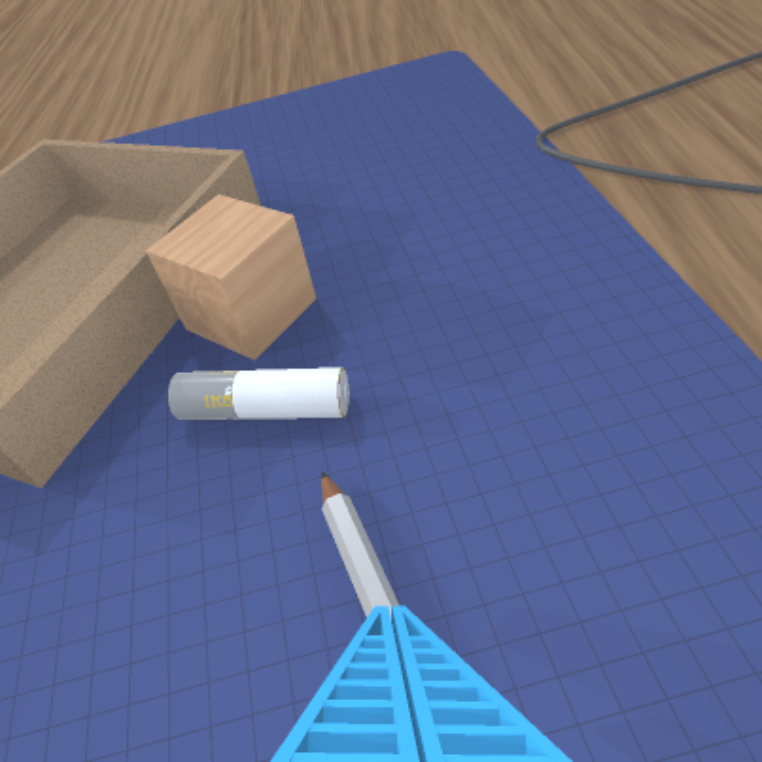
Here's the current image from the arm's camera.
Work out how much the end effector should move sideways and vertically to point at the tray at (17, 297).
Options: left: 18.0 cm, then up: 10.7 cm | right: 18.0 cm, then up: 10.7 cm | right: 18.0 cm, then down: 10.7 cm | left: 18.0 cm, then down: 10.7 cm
left: 18.0 cm, then up: 10.7 cm
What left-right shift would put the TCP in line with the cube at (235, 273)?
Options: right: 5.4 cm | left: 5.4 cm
left: 5.4 cm
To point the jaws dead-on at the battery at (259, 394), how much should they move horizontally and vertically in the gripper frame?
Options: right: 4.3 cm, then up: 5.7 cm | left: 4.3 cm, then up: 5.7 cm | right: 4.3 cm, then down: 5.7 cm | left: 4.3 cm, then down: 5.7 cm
left: 4.3 cm, then up: 5.7 cm
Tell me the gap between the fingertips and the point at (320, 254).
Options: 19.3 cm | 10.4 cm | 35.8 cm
19.3 cm
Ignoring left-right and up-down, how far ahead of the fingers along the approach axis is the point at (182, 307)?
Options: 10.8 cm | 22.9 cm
10.8 cm
